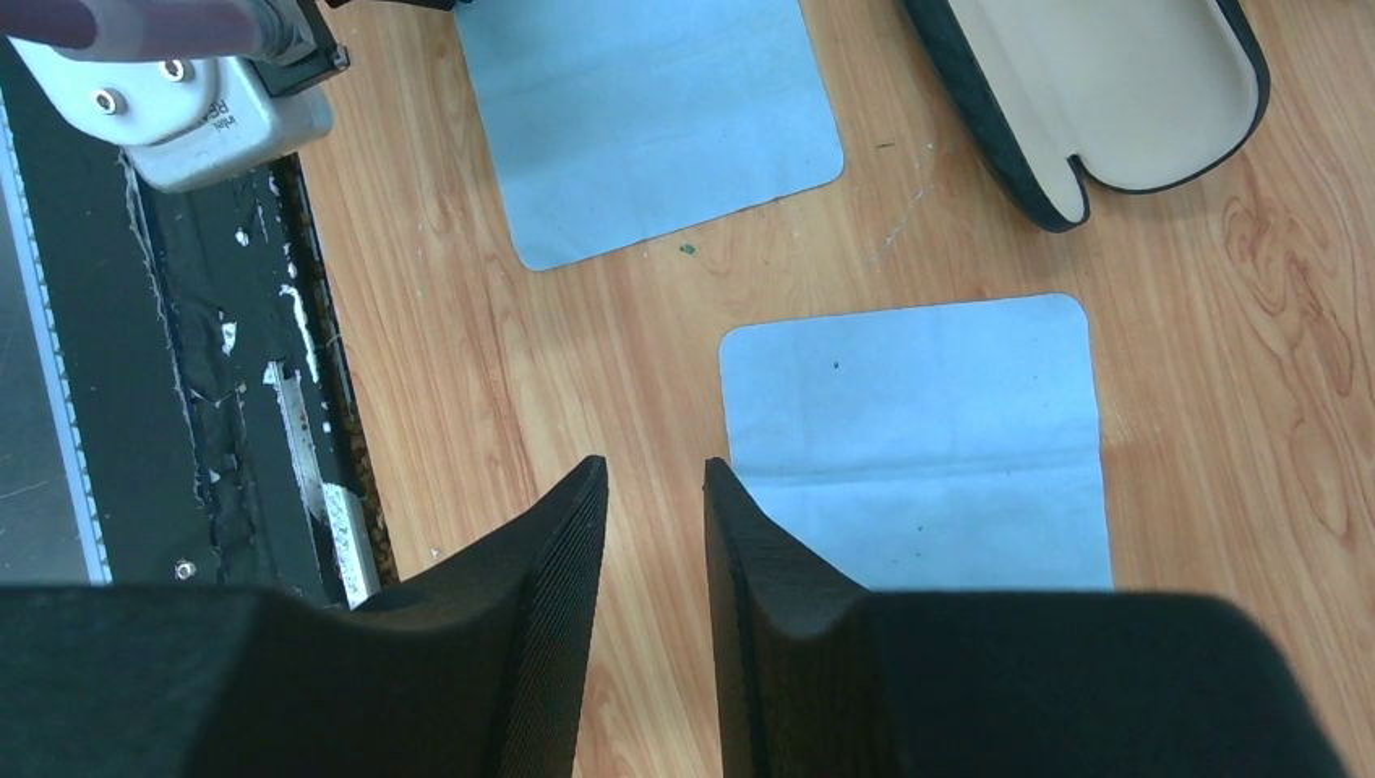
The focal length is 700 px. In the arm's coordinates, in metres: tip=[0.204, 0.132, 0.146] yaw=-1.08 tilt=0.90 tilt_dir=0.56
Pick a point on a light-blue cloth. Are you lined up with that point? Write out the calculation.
Light-blue cloth: pixel (655, 106)
Spot straight below the gripper: (695, 442)
Offset right in the picture ≈ -0.016 m
Offset up in the picture ≈ 0.138 m
Picture right, in the arm's axes = (cos(yaw), sin(yaw)) = (cos(-1.08), sin(-1.08)) = (0.471, -0.882)
Picture up, in the arm's axes = (-sin(yaw), cos(yaw)) = (0.882, 0.471)
Move = offset right * picture right + offset up * picture up = -0.016 * (0.471, -0.882) + 0.138 * (0.882, 0.471) = (0.114, 0.079) m
New position = tip + move = (0.204, 0.132) + (0.114, 0.079) = (0.318, 0.211) m
Length of the move = sqrt(0.114^2 + 0.079^2) = 0.139 m
Lined up (within 0.02 m)? 0.139 >= 0.02, so no
